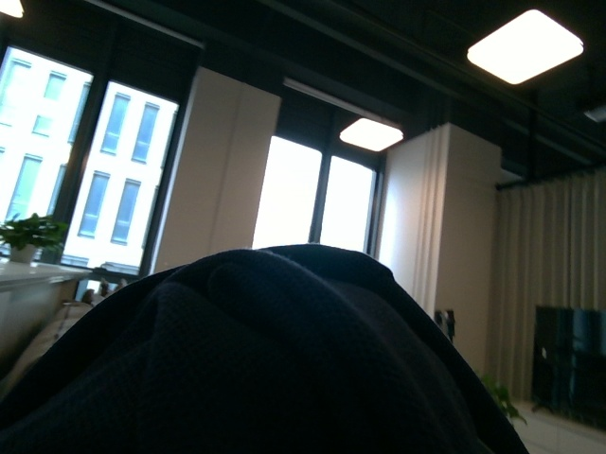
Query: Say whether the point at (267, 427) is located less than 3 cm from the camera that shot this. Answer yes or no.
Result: No
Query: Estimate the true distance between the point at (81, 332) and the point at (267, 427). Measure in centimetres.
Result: 5.3
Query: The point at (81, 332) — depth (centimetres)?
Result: 8.9
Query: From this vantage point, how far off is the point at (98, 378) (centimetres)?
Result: 7.2
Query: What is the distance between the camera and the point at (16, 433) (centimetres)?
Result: 6.8
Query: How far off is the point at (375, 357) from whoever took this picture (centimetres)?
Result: 6.6
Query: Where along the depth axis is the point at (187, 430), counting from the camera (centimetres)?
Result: 6.4
